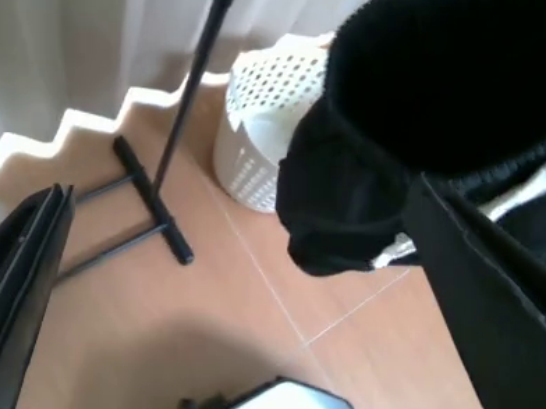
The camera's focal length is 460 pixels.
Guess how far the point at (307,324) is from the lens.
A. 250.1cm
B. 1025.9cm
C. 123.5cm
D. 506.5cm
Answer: C.
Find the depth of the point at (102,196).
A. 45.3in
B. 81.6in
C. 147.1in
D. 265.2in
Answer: A.
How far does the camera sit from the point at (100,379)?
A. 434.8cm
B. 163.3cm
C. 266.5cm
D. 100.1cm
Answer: D.
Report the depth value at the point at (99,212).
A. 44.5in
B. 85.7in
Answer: A.
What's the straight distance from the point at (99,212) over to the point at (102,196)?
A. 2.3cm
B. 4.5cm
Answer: B.
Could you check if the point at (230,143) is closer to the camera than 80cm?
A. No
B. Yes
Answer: A.
